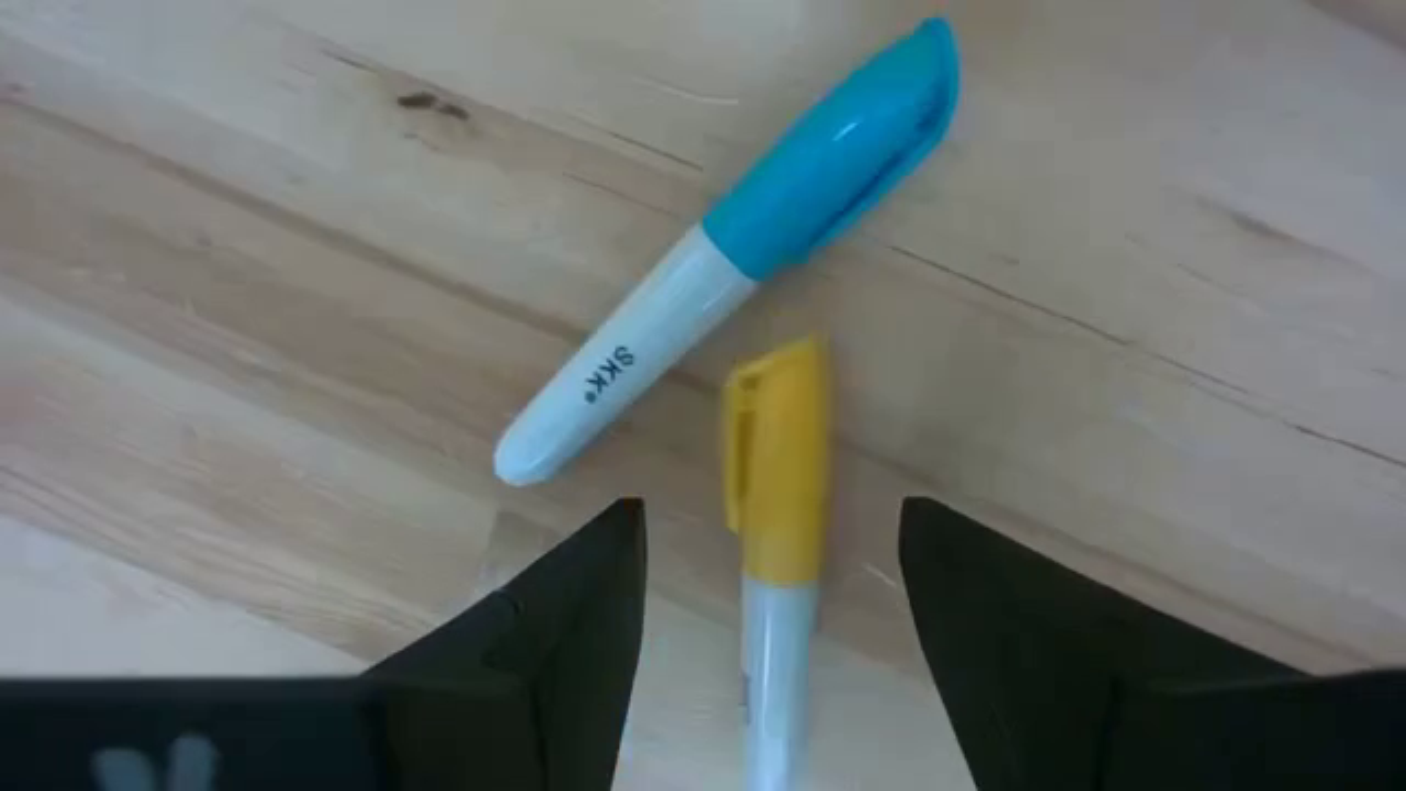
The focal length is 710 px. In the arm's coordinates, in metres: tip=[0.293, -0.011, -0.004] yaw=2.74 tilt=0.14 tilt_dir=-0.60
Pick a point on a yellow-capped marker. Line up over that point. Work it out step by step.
Yellow-capped marker: pixel (774, 517)
Going straight down, the gripper lands at: (774, 510)
Error right in the image ≈ -0.001 m
Error up in the image ≈ -0.001 m
Image right, in the arm's axes = (cos(yaw), sin(yaw)) = (cos(2.74), sin(2.74)) = (-0.920, 0.391)
Image up, in the arm's axes = (-sin(yaw), cos(yaw)) = (-0.391, -0.920)
Move = error right × image right + error up × image up = -0.001 × (-0.920, 0.391) + (-0.001) × (-0.391, -0.920) = (0.001, 0.001) m
Goal = tip + move = (0.293, -0.011) + (0.001, 0.001) = (0.294, -0.010) m
Distance to move = √(0.001² + 0.001²) = 0.001 m
Lined up to begin with (within 0.02 m)? 0.001 < 0.02, so yes
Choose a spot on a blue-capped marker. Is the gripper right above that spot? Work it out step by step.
Blue-capped marker: pixel (737, 244)
Going straight down, the gripper lands at: (774, 510)
Error right in the image ≈ -0.007 m
Error up in the image ≈ 0.042 m
Image right, in the arm's axes = (cos(yaw), sin(yaw)) = (cos(2.74), sin(2.74)) = (-0.920, 0.391)
Image up, in the arm's axes = (-sin(yaw), cos(yaw)) = (-0.391, -0.920)
Move = error right × image right + error up × image up = -0.007 × (-0.920, 0.391) + 0.042 × (-0.391, -0.920) = (-0.010, -0.041) m
Goal = tip + move = (0.293, -0.011) + (-0.010, -0.041) = (0.283, -0.052) m
Distance to move = √((-0.010)² + (-0.041)²) = 0.042 m
Lined up (within 0.02 m)? 0.042 ≥ 0.02, so no
